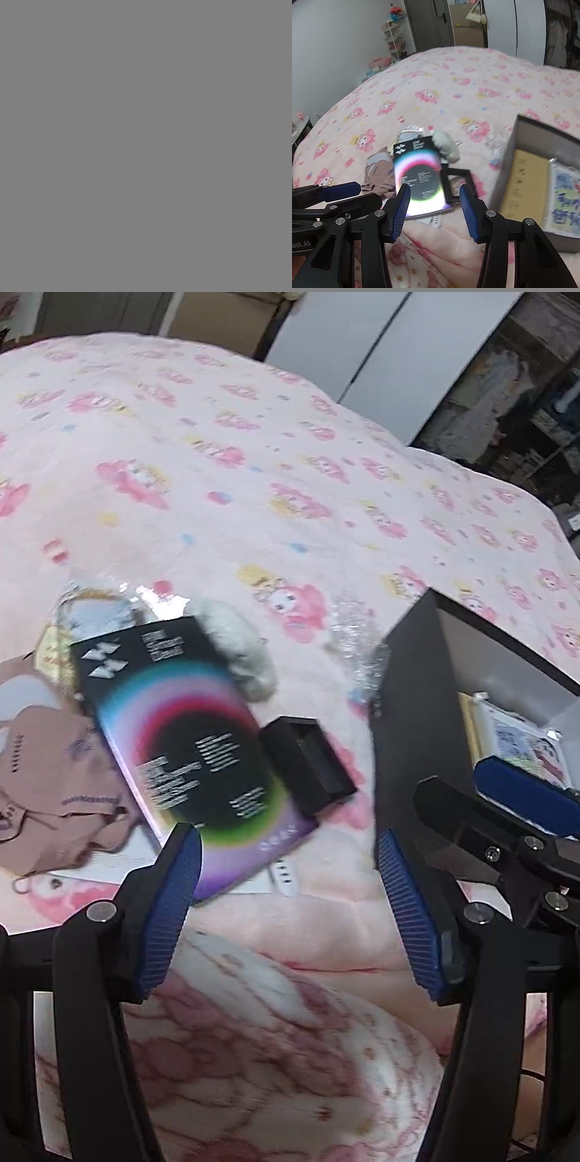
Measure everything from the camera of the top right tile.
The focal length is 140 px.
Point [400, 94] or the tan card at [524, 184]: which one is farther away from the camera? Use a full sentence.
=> Between point [400, 94] and the tan card at [524, 184], the more distant from the lens is point [400, 94].
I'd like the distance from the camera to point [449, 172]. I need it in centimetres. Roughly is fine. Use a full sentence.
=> The estimated depth of point [449, 172] from the camera is 28 centimetres.
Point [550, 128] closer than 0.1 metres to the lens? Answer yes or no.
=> no
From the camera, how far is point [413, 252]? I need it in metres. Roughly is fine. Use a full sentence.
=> The camera is separated from point [413, 252] by 0.19 metres.
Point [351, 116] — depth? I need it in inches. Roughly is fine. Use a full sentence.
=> Point [351, 116] sits 20 inches from the camera.
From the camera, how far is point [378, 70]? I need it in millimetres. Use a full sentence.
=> Point [378, 70] sits 1632 millimetres from the camera.
